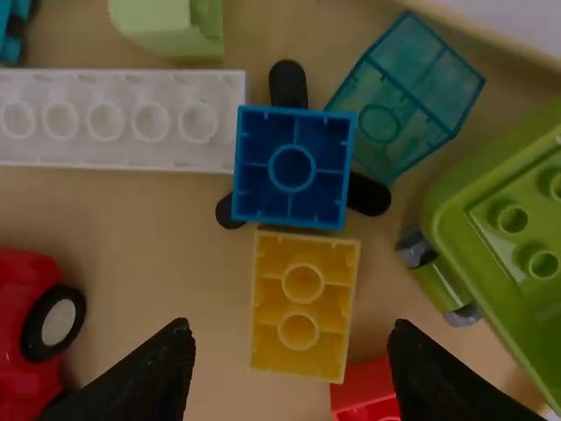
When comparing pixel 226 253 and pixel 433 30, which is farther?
pixel 226 253

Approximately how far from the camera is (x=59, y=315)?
129 millimetres

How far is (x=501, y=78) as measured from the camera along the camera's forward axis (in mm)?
109

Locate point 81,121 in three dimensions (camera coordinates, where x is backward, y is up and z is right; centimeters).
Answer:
(-11.5, 3.1, -7.0)

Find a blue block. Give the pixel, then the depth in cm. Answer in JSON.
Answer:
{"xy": [293, 167], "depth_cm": 9.9}

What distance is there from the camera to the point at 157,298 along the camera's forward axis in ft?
0.450

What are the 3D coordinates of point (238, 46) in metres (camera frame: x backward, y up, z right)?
(-0.118, 0.058, -0.017)

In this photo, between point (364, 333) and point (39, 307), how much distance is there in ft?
0.390

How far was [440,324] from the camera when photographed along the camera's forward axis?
0.125 m

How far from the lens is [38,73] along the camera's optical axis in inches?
4.51

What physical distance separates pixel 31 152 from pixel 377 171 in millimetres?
121

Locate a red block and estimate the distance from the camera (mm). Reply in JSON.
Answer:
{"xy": [366, 387], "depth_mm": 119}

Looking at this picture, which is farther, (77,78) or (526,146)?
(77,78)

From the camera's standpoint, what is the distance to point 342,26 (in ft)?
0.370

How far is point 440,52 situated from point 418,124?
0.024 metres

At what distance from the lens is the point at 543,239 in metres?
0.086

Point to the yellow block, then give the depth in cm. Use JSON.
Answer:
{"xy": [301, 307], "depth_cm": 11.2}

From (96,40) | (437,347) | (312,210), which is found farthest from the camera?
(96,40)

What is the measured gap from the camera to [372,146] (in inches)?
4.13

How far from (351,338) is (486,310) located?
0.197ft
